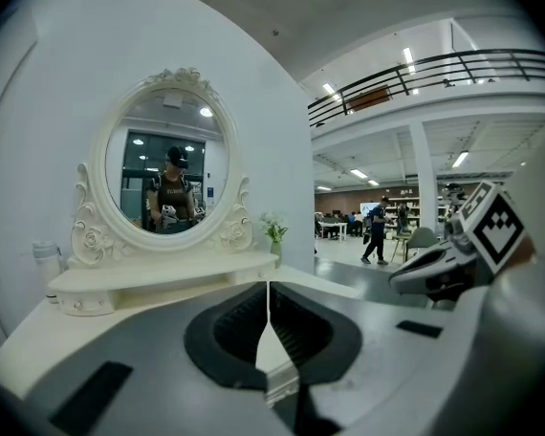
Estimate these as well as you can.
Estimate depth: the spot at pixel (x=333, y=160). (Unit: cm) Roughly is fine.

The camera is 373 cm from the spot at pixel (x=333, y=160).

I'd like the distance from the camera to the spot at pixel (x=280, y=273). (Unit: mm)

The camera is 605 mm from the spot at pixel (x=280, y=273).

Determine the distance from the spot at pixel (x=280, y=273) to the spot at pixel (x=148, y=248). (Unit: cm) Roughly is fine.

Estimated: 51 cm.

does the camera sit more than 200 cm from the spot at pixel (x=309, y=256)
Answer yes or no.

no

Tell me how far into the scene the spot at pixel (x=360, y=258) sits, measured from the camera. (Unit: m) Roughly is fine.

Maybe 3.11 m.

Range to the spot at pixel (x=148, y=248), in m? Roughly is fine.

Its depth is about 0.37 m.

